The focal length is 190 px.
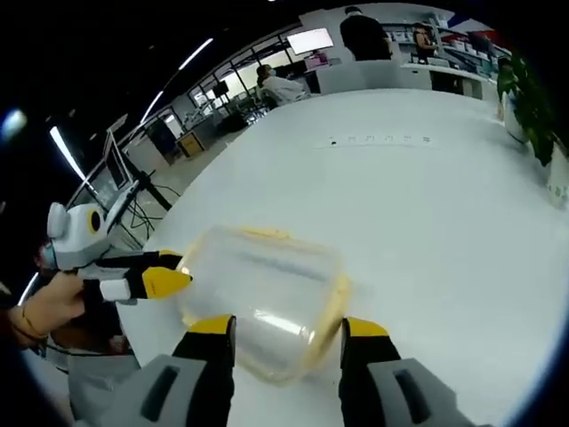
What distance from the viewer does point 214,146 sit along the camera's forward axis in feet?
12.49

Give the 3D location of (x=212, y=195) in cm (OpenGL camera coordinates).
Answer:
(-18.7, 8.3, -44.5)

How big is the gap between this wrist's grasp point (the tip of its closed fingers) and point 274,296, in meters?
0.06

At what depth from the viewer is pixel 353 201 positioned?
245 millimetres

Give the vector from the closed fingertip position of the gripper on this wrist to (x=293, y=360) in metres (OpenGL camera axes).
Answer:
(-0.004, -0.062, -0.008)

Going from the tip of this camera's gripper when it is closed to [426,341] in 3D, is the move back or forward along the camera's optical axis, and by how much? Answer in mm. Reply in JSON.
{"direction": "back", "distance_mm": 22}

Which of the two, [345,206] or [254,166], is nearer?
[345,206]

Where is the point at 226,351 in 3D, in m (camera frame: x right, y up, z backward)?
(-0.027, -0.057, -0.070)

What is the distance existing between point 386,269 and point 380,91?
84.0cm

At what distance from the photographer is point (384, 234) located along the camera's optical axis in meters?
0.19

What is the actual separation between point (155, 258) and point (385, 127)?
50.4 cm

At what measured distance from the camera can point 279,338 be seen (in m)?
0.15

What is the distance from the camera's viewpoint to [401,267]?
162 millimetres

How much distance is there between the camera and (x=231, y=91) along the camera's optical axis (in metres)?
4.30

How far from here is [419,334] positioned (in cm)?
11.3

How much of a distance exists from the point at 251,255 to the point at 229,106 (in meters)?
5.19

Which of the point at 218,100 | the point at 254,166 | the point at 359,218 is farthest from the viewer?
the point at 218,100

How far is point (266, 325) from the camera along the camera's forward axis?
166 millimetres

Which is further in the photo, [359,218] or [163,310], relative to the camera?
[163,310]

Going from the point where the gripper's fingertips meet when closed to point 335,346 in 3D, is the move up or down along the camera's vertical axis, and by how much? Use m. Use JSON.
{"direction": "down", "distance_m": 0.045}

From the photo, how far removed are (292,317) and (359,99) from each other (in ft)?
2.53

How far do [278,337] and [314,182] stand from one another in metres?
0.24

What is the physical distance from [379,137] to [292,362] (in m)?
0.41

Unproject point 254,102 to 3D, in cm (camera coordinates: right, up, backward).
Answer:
(-80.9, 328.0, -406.5)

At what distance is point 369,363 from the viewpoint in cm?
5.7

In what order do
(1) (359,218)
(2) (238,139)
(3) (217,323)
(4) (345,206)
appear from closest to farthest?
1. (3) (217,323)
2. (1) (359,218)
3. (4) (345,206)
4. (2) (238,139)

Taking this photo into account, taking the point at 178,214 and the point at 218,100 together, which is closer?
the point at 178,214
